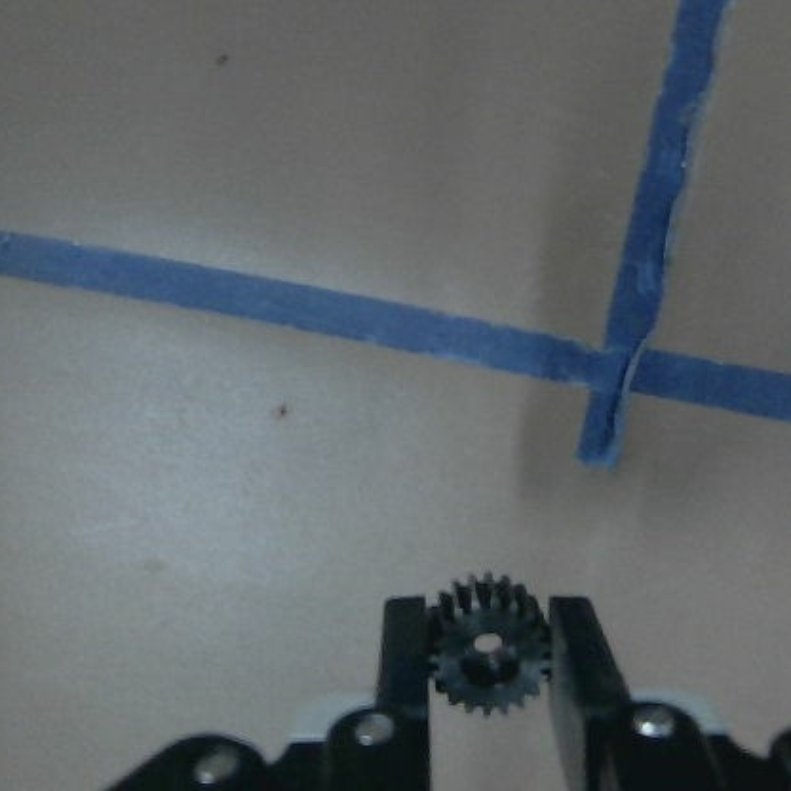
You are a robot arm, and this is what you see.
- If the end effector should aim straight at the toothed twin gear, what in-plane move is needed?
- left: 0.1 centimetres and up: 1.3 centimetres
